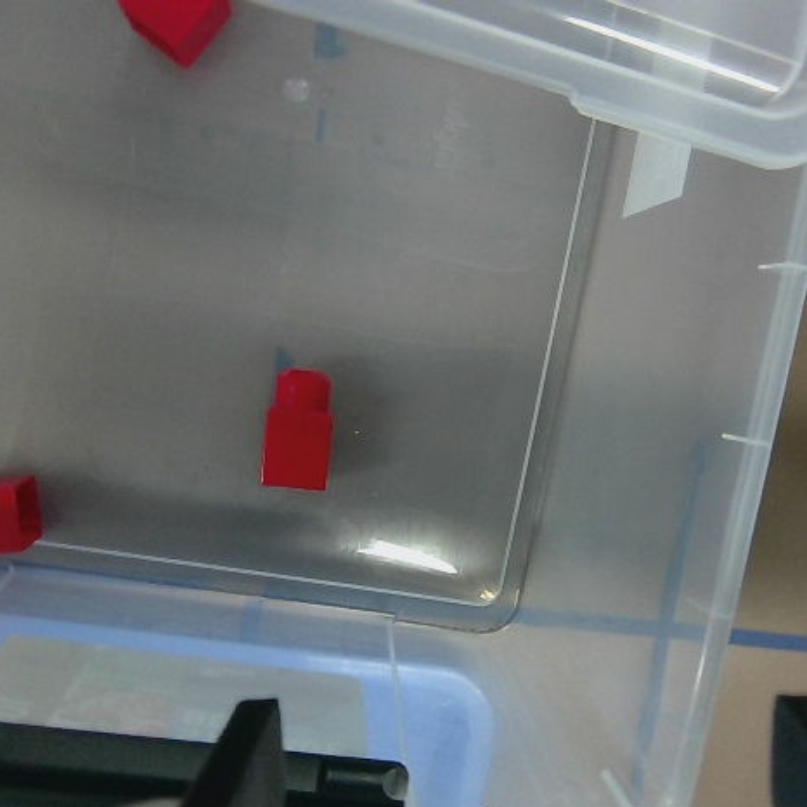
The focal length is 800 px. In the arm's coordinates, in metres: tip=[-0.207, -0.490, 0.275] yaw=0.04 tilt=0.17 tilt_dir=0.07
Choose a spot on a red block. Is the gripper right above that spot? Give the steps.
Red block: pixel (300, 423)
Going straight down, the gripper lands at: (405, 475)
Gap right in the picture ~ -0.053 m
Gap up in the picture ~ 0.034 m
Picture right, in the arm's axes = (cos(yaw), sin(yaw)) = (cos(0.04), sin(0.04)) = (0.999, 0.040)
Picture up, in the arm's axes = (-sin(yaw), cos(yaw)) = (-0.040, 0.999)
Move = gap right * picture right + gap up * picture up = -0.053 * (0.999, 0.040) + 0.034 * (-0.040, 0.999) = (-0.054, 0.032) m
Target = tip + move = (-0.207, -0.490) + (-0.054, 0.032) = (-0.261, -0.458) m
Length of the move = sqrt((-0.054)**2 + 0.032**2) = 0.063 m
Lined up (within 0.02 m)? 0.063 >= 0.02, so no
